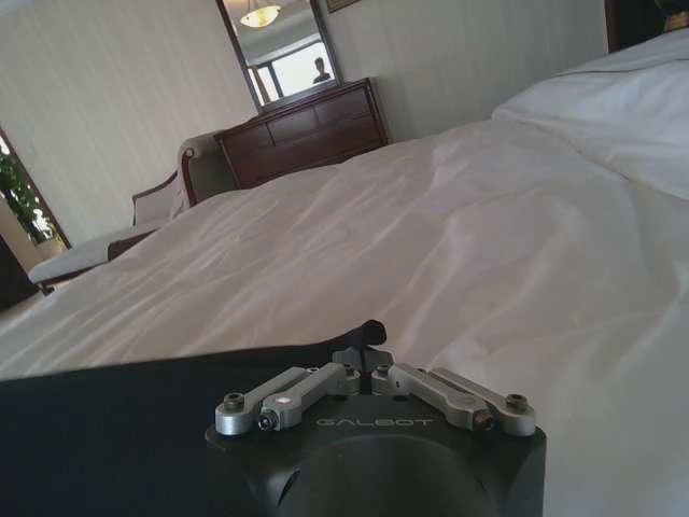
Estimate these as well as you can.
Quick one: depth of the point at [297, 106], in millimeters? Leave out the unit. 2811
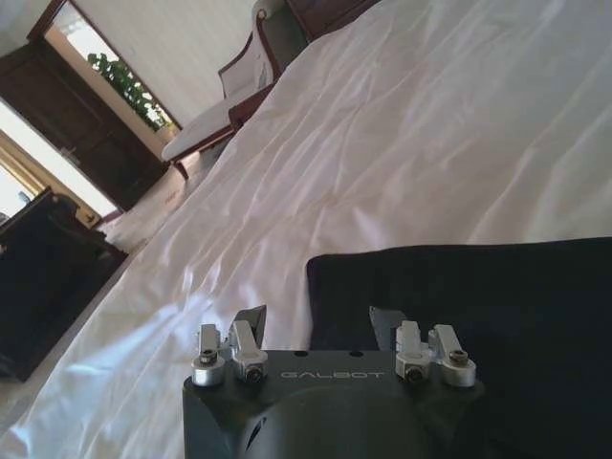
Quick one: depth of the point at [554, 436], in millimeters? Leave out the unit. 192
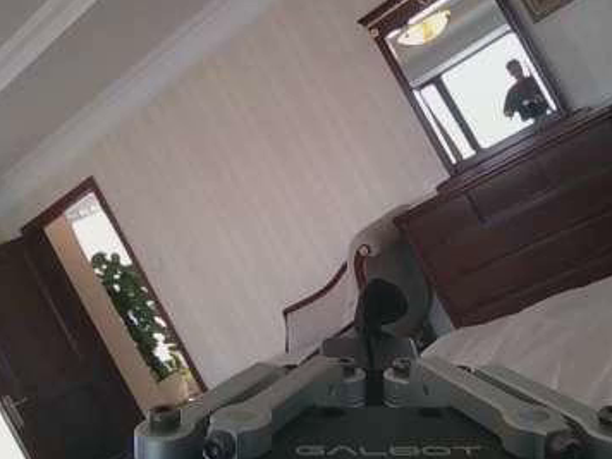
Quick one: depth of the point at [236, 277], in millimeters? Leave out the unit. 4483
